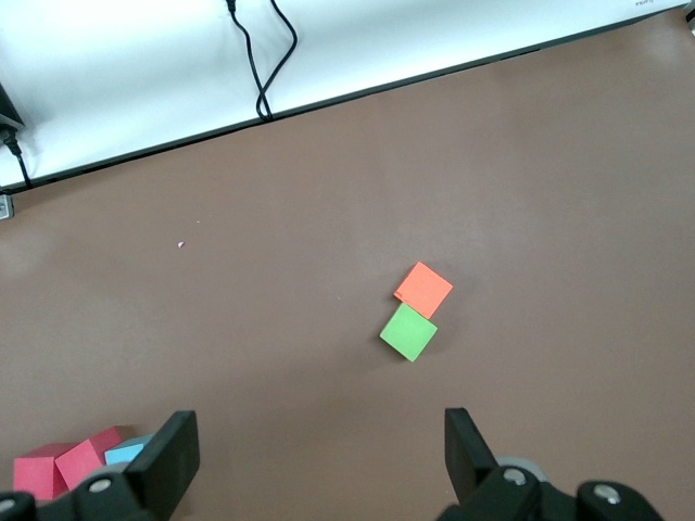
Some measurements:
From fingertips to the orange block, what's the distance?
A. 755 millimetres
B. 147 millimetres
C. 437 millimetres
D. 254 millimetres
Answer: C.
